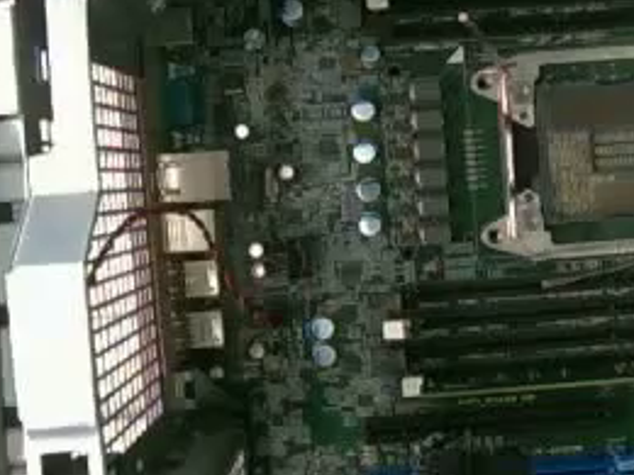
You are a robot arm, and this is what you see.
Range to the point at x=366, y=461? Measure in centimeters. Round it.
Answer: The point at x=366, y=461 appears at a camera distance of 36 cm.
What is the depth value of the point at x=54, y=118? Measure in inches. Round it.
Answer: The point at x=54, y=118 lies at roughly 9 in from the camera.
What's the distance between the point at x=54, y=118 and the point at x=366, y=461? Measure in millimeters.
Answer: The Euclidean distance from the point at x=54, y=118 to the point at x=366, y=461 measures 191 mm.
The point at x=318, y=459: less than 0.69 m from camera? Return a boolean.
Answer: true
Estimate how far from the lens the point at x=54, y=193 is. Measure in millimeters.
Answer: Relative to the camera, the point at x=54, y=193 sits at a depth of 223 mm.
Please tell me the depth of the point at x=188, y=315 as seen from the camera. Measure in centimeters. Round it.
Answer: From the viewpoint of this photo, the point at x=188, y=315 is 34 cm away.
